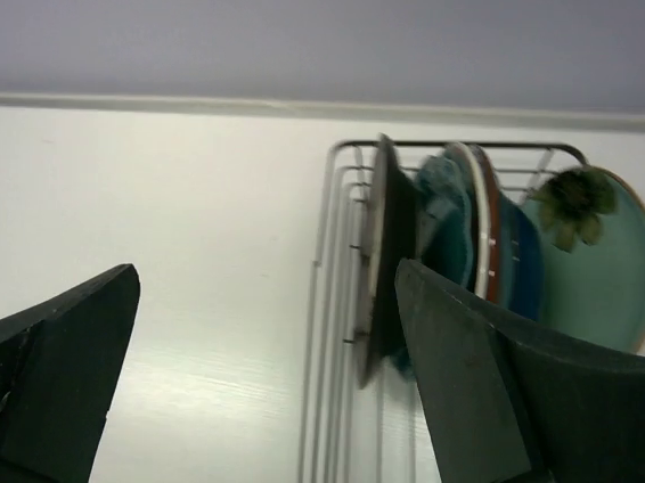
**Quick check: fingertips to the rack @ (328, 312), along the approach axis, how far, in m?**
0.157 metres

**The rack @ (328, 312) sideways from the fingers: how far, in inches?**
2.3 inches right

